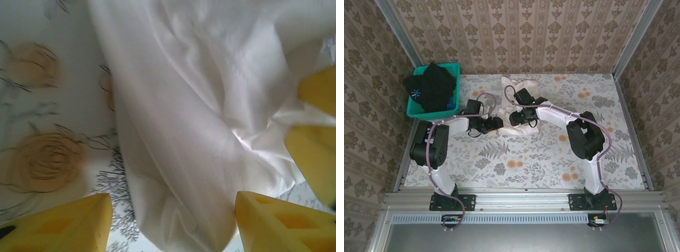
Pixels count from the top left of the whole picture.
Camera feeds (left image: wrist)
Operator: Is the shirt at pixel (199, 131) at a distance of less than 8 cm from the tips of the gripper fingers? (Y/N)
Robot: Y
